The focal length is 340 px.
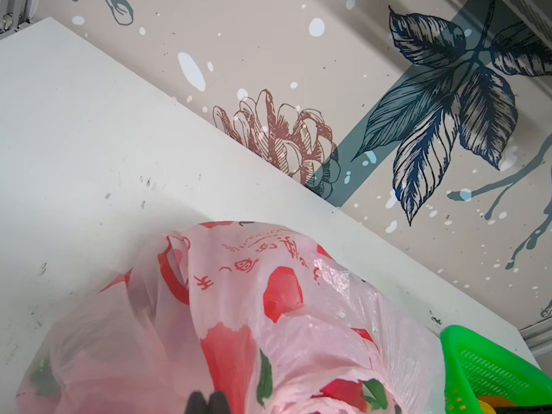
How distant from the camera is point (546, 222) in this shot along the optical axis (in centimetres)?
76.0

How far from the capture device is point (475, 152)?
26.50 inches

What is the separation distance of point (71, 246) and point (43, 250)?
0.02 meters

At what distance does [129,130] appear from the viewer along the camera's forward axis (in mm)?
428

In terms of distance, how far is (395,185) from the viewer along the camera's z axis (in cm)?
69.9

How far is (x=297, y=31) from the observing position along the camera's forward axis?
535 millimetres

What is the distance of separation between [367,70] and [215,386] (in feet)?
1.78

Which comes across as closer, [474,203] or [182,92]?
[182,92]

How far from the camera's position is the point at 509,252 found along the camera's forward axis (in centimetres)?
79.9

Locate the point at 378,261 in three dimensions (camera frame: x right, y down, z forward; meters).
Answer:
(0.175, 0.091, 0.668)

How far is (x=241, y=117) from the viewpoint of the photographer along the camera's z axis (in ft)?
1.97

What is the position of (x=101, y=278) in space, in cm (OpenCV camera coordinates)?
(-15.4, 5.9, 27.7)

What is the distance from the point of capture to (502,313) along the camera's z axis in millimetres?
901

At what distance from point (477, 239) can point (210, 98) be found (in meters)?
0.59

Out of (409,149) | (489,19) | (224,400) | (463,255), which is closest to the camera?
(224,400)

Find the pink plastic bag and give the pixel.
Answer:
[246,337]

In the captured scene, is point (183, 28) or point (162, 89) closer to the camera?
point (183, 28)

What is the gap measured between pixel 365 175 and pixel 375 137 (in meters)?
0.07
